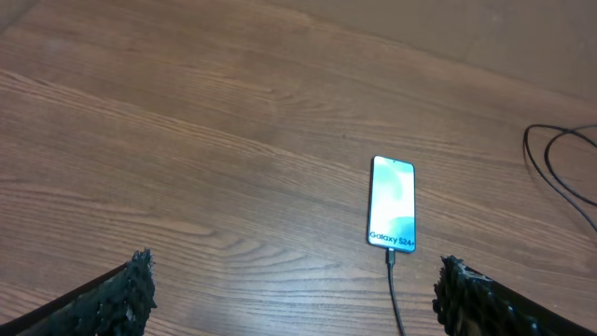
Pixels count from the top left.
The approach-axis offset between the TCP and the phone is 12.8 in.
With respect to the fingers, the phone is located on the right.
